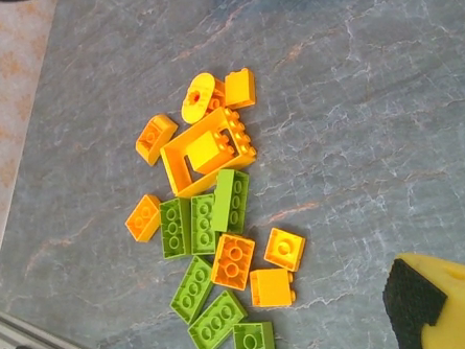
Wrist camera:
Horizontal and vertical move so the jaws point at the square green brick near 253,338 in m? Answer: 0.064 meters right, 0.268 meters down
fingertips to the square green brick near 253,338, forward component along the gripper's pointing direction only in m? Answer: roughly 0.175 meters
